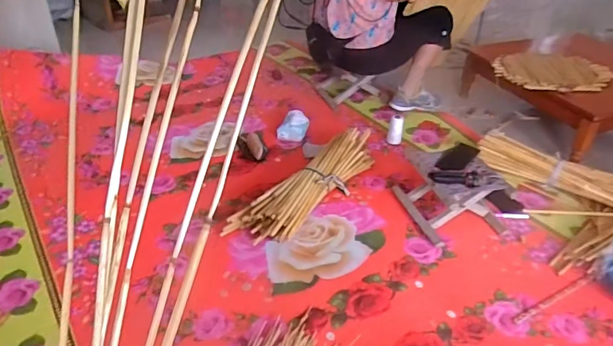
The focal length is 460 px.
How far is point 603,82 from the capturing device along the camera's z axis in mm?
1758

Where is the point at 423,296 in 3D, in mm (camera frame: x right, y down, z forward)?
(302, 316, 1190)

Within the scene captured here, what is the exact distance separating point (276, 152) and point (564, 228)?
98.5 centimetres

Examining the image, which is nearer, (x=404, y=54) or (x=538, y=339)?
(x=538, y=339)

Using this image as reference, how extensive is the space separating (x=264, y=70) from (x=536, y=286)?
1.610 m

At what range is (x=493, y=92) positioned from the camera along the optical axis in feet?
6.882

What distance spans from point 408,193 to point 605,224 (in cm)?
58.5

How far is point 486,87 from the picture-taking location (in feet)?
6.917

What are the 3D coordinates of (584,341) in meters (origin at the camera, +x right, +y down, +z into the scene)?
(0.640, 0.387, 1.063)

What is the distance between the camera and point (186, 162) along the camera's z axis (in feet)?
5.554

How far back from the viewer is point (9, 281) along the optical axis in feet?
3.901

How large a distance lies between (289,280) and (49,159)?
0.939 m

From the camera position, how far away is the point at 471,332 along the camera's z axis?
42.97 inches

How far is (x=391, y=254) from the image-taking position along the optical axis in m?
1.301

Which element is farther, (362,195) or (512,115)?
(512,115)

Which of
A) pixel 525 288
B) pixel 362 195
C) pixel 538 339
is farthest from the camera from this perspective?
pixel 362 195

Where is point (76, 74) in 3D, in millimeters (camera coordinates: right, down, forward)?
(-1000, -428, 2012)

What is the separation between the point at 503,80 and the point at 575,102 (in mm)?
272

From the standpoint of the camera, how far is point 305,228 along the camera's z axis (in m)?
1.349

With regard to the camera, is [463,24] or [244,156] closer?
[244,156]

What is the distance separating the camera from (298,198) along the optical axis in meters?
1.348

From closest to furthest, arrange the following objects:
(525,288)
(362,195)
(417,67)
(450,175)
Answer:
1. (525,288)
2. (450,175)
3. (362,195)
4. (417,67)

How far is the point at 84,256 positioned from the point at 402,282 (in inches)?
33.53
